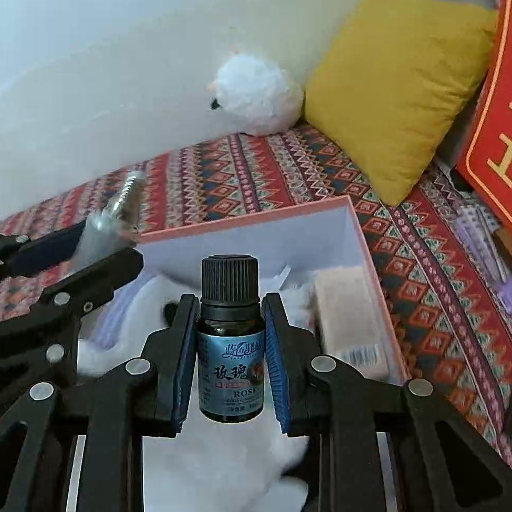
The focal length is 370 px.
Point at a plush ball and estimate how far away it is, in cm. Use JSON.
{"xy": [253, 90], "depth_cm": 65.9}
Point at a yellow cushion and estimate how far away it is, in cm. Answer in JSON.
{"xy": [405, 63], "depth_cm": 49.3}
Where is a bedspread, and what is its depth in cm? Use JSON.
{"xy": [457, 338], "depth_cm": 37.1}
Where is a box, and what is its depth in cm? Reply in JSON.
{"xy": [320, 234], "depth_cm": 43.4}
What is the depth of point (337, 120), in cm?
62.1
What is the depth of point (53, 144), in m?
0.726
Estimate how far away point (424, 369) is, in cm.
35.9
